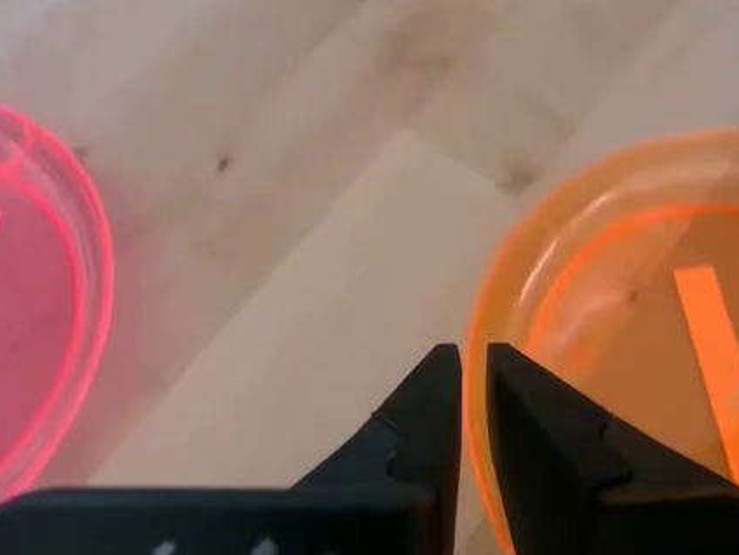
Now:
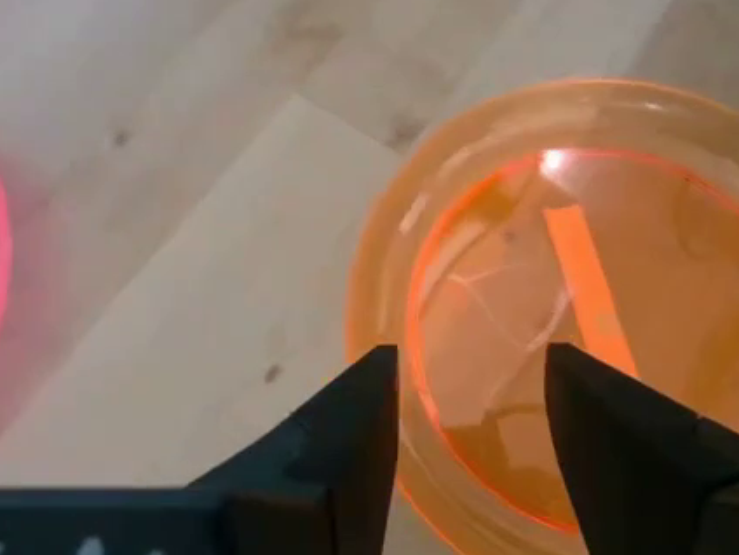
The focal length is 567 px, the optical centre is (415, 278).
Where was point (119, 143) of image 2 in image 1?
[221, 169]
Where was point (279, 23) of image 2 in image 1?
[391, 51]
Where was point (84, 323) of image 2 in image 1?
[181, 358]
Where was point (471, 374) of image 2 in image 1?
hidden
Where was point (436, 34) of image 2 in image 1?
[556, 70]
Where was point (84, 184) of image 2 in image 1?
[186, 209]
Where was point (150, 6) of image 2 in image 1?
[259, 26]
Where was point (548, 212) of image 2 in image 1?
[678, 271]
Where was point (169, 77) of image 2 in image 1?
[276, 102]
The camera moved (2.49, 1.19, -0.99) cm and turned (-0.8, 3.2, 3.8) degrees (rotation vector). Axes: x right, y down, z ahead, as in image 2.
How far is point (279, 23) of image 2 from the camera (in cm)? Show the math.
Same point in image 1: (391, 51)
Lens distortion: small
With the camera's turn undone = (391, 51) rotated by (0.8, -3.2, -3.8) degrees = (344, 44)
Shift in x = 344 - 279 = 65 px
Pixels from centre = 344 - 415 = -71 px
Depth = (focal length * move right - pixels from centre * move ahead) / shift = (567 * 2.49 - (-71) * (-0.99)) / 65 = (1411.83 - 70.29) / 65 = 1341.54 / 65 = 20.6 cm
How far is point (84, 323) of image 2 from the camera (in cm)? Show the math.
Same point in image 1: (181, 358)
Lens distortion: small
With the camera's turn undone = (181, 358) rotated by (0.8, -3.2, -3.8) degrees = (149, 369)
Shift in x = 149 - 84 = 65 px
Pixels from centre = 149 - 415 = -266 px
Depth = (focal length * move right - pixels from centre * move ahead) / shift = (567 * 2.49 - (-266) * (-0.99)) / 65 = (1411.83 - 263.34) / 65 = 1148.49 / 65 = 17.7 cm
